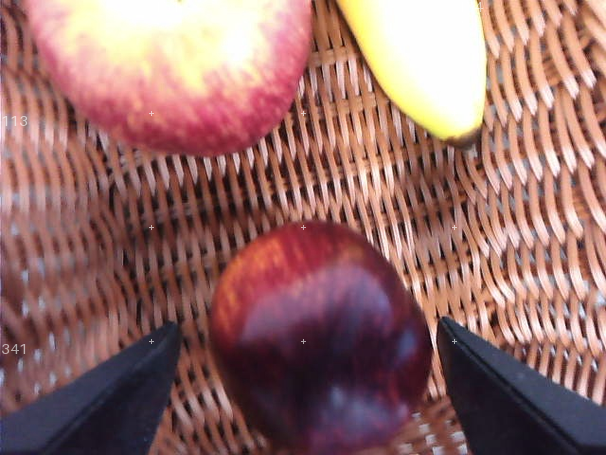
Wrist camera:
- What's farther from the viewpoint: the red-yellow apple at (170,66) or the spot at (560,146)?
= spot at (560,146)
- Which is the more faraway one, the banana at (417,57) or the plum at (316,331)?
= banana
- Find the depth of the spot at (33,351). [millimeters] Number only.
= 118
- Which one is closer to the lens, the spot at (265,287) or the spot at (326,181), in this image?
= spot at (265,287)
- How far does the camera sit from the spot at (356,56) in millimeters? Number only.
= 162
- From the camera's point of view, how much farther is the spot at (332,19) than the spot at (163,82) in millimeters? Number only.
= 64
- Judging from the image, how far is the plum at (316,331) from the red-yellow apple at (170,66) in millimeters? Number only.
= 68
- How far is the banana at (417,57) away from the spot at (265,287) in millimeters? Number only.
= 82
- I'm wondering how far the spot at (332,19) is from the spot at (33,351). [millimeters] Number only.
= 145
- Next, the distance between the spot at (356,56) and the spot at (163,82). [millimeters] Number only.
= 89
